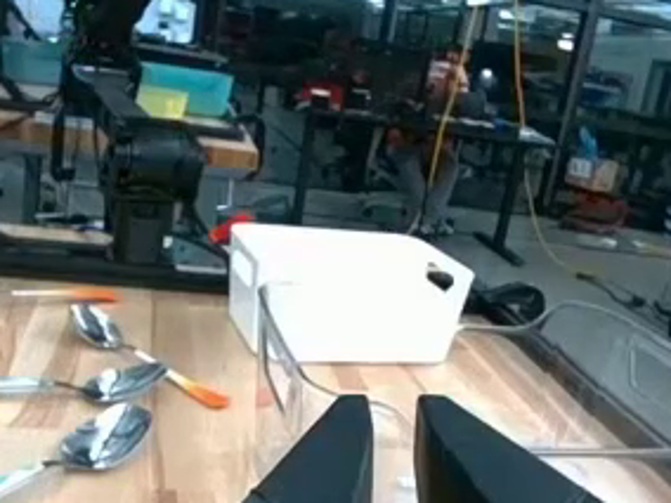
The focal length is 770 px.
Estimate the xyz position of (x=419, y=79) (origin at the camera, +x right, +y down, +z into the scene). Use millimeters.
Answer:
(380, -779, 3557)

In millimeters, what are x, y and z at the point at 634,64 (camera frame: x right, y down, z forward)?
(1640, -1020, 4285)

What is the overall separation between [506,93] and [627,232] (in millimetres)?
1362

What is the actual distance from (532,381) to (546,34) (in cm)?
363.0

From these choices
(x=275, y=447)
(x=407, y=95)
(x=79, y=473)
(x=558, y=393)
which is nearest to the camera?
(x=79, y=473)

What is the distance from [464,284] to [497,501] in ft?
1.96

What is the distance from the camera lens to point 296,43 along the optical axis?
3518 millimetres

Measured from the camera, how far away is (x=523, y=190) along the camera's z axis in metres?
4.38

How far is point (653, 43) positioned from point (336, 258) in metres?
4.10

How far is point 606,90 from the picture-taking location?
14.074 ft

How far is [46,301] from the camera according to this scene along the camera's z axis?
0.59 meters

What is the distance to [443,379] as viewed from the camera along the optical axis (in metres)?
0.59

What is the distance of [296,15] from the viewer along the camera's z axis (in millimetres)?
3478

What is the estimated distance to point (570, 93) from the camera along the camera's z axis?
13.171 ft

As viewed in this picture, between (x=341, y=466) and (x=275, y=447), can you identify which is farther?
(x=275, y=447)

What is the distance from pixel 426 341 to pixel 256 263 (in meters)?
0.16

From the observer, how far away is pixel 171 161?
724 millimetres

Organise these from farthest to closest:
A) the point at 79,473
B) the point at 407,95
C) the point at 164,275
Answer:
the point at 407,95 → the point at 164,275 → the point at 79,473

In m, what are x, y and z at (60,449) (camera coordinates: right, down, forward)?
(-0.146, 0.106, 0.402)

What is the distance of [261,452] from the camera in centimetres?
43.9

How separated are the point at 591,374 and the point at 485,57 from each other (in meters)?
3.44

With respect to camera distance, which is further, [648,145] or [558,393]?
[648,145]

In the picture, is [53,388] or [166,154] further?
[166,154]
